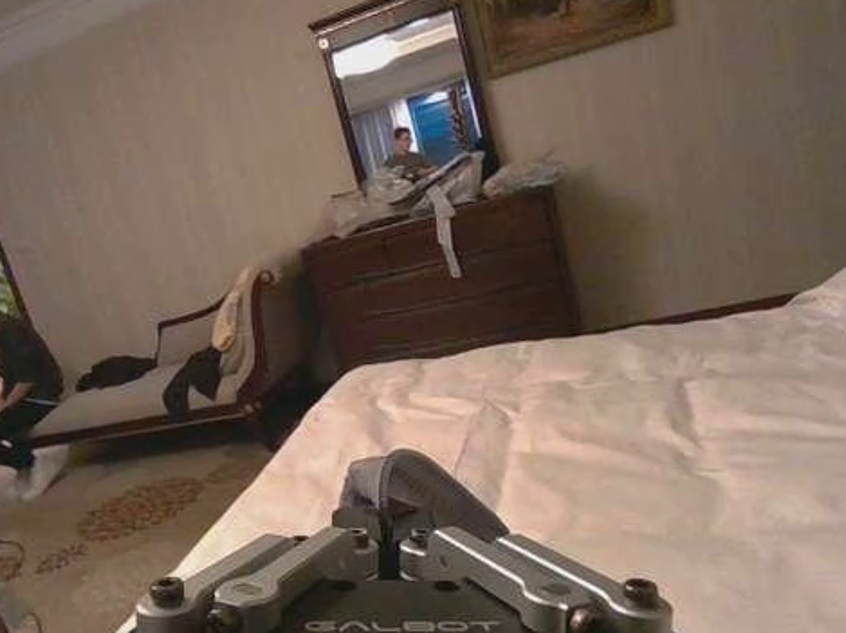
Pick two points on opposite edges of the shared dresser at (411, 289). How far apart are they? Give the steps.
Physical span ≈ 114.9 cm
Edges: (320, 308), (564, 259)
Apparent span = √((564 - 320)² + (308 - 259)²) = 249 px
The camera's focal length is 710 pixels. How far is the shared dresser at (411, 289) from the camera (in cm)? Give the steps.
Depth = focal length · physical span / apparent span = 710 · 114.9 / 249 = 327.6 cm
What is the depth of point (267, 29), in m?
3.621
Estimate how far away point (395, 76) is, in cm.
344.8
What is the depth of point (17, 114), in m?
4.203
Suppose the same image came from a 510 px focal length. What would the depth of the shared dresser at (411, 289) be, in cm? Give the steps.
Depth = focal length · physical span / apparent span = 510 · 114.9 / 249 = 235.3 cm
